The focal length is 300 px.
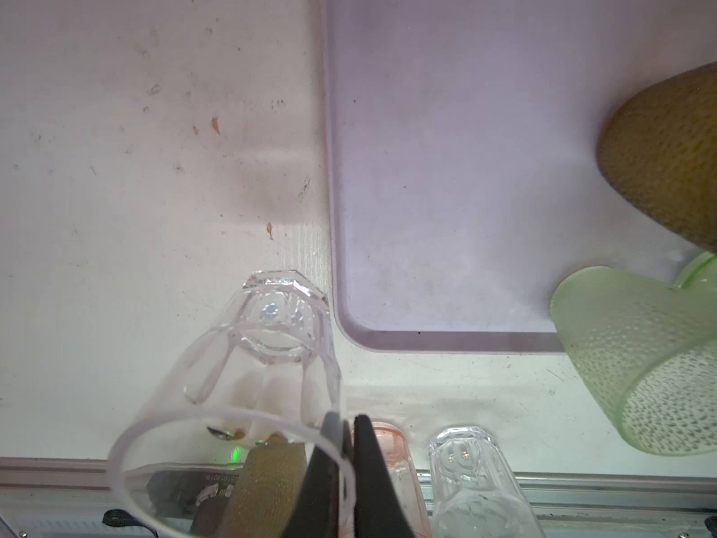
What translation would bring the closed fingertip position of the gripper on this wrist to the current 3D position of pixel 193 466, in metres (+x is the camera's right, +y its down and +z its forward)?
(-0.075, 0.040, 0.050)

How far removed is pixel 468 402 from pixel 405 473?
75mm

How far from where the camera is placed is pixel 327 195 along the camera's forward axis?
18.2 centimetres

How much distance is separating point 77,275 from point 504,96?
29.5 cm

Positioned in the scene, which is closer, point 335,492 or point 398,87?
point 335,492

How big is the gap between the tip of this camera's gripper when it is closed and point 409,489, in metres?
0.177

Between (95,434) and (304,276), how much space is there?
0.276 m

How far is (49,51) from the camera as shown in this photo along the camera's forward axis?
0.149 meters

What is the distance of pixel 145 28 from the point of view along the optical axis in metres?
0.145

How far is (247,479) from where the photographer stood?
14.0 cm

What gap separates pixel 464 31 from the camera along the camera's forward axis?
146 mm

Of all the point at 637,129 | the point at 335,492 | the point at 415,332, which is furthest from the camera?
the point at 415,332

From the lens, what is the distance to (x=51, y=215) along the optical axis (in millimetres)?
187

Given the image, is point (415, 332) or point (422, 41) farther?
point (415, 332)

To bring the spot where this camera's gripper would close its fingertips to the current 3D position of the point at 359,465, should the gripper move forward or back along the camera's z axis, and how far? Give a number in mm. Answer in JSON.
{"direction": "back", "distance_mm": 23}

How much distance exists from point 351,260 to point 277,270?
0.169 feet

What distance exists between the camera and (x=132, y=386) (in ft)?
0.835

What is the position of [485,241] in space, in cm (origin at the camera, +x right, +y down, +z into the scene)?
(7.9, -1.6, 19.3)

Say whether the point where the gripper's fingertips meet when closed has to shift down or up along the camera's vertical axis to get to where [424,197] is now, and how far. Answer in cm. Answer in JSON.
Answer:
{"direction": "up", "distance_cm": 8.9}

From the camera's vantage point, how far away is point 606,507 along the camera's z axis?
12.89 inches

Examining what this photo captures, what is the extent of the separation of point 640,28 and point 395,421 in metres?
0.283

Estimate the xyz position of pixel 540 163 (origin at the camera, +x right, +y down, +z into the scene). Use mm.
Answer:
(101, -55, 173)

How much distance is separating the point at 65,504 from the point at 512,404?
49.2cm

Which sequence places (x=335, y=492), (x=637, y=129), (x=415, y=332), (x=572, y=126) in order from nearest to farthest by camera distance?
1. (x=335, y=492)
2. (x=637, y=129)
3. (x=572, y=126)
4. (x=415, y=332)

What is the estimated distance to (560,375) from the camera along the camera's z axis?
0.814ft

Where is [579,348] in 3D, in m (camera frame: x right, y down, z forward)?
(0.121, 0.041, 0.174)

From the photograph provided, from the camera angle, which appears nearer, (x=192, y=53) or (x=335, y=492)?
(x=335, y=492)
